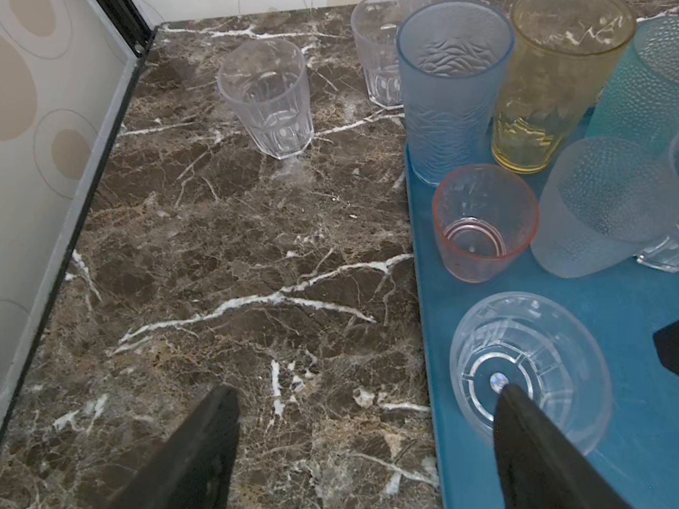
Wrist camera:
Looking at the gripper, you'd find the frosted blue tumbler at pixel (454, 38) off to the right in this shot.
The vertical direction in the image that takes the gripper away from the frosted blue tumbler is down.
